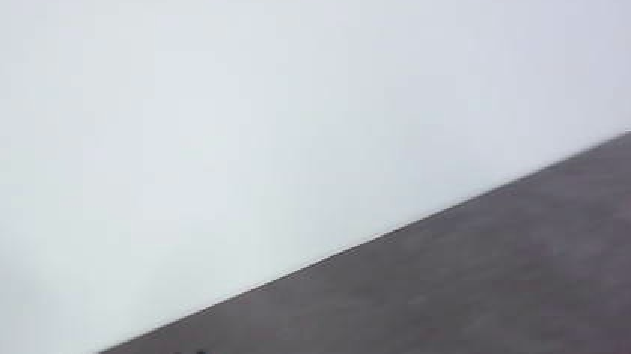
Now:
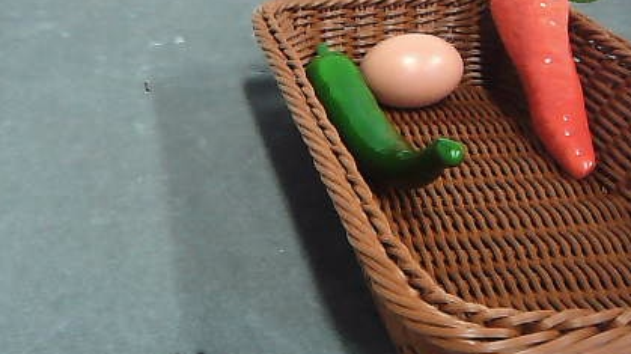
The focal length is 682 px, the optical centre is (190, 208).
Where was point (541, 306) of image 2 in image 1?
out of view
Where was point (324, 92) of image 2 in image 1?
out of view
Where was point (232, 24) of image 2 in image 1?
out of view
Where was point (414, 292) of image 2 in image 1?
out of view
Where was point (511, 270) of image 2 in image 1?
out of view
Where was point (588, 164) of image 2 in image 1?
out of view
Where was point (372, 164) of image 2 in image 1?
out of view
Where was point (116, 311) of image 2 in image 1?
out of view
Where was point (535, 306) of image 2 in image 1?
out of view
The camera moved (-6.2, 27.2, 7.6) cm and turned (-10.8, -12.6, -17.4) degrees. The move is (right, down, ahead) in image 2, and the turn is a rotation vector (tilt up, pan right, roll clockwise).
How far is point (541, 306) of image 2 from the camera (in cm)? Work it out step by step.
Same point in image 1: out of view, so can't triangulate
Estimated depth ≈ 28.3 cm
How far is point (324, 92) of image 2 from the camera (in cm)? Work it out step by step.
Same point in image 1: out of view, so can't triangulate
Estimated depth ≈ 38.2 cm
